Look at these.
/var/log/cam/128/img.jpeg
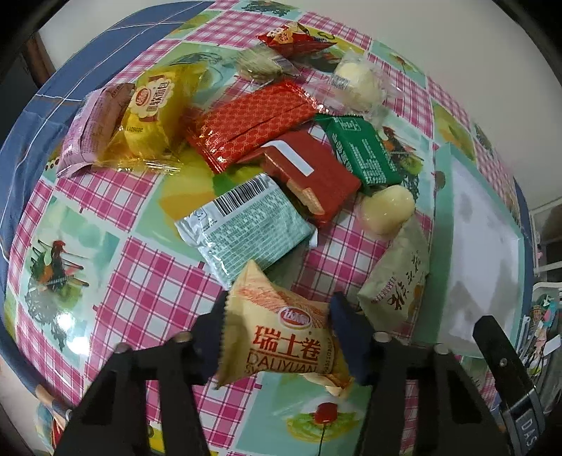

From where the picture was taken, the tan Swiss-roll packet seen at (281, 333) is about 8 cm away.
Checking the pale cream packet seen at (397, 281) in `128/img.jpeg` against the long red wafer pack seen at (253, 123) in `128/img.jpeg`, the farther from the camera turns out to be the long red wafer pack.
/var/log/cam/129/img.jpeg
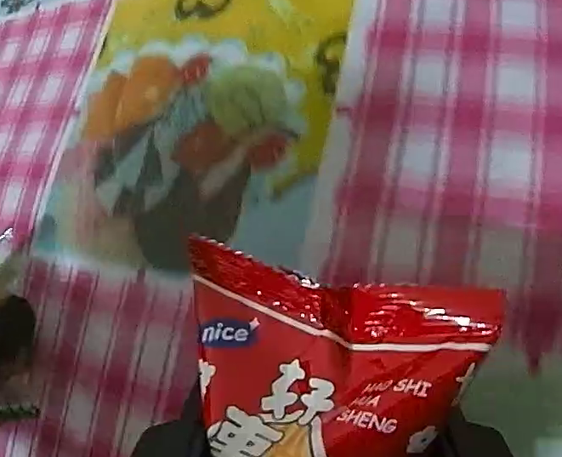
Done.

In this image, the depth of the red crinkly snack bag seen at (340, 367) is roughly 9 cm.
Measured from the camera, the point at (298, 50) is 17 cm away.
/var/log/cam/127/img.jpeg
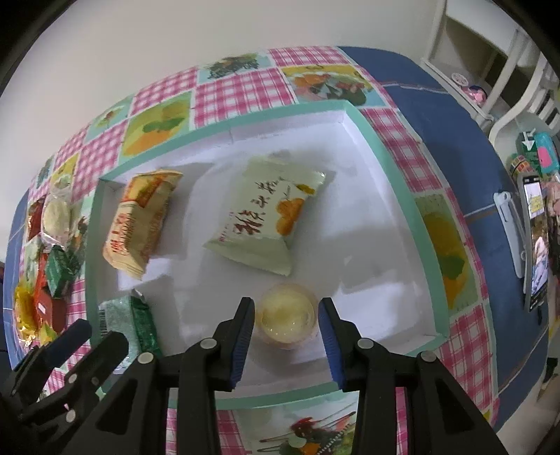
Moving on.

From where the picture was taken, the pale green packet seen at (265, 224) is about 15 cm away.
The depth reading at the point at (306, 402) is 13 cm.
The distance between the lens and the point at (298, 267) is 16 cm.
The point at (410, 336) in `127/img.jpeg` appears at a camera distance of 14 cm.
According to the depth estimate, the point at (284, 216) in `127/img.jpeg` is 15 cm from the camera.
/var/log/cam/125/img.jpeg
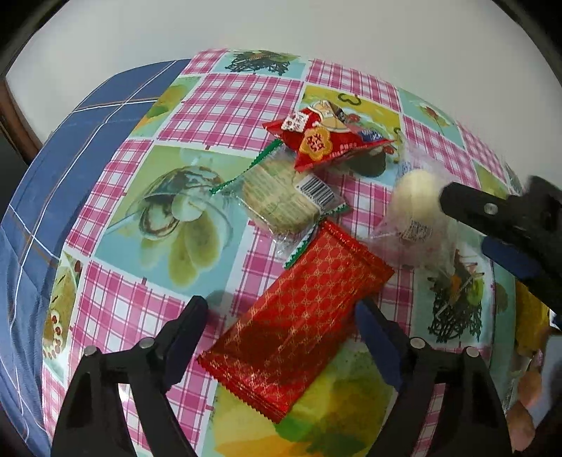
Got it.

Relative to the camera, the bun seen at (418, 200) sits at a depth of 12 cm.
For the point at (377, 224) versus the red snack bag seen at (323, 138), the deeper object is the point at (377, 224).
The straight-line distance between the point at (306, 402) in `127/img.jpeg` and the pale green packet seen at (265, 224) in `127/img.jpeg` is 14 cm.
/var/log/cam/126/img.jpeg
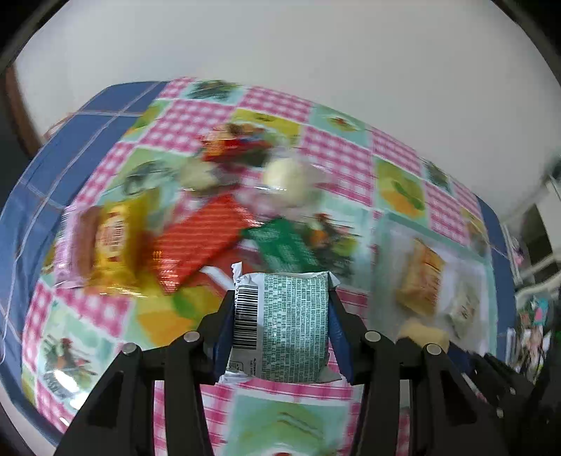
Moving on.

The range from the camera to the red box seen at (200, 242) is 21 cm.
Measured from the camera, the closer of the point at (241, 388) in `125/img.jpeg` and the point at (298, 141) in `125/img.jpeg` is the point at (241, 388) in `125/img.jpeg`.
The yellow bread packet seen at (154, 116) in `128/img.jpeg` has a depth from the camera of 11 cm.
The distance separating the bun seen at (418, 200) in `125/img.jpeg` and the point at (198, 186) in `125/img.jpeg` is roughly 16 cm.
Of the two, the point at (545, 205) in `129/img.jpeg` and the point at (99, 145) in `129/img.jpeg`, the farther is the point at (99, 145) in `129/img.jpeg`.
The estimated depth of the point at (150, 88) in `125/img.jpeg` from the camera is 22 cm.
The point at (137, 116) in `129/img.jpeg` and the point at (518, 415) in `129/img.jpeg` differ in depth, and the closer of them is the point at (518, 415) in `129/img.jpeg`.
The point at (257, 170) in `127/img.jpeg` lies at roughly 17 cm from the camera.
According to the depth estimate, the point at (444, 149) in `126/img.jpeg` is 35 cm from the camera.
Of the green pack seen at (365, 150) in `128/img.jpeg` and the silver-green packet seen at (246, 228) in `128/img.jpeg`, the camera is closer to the silver-green packet.
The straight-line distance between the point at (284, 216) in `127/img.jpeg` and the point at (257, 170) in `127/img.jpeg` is 5 cm.
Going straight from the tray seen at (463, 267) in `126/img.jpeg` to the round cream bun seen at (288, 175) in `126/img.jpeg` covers 35 cm.
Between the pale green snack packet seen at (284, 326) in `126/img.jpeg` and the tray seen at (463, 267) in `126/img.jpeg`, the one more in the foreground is the pale green snack packet.
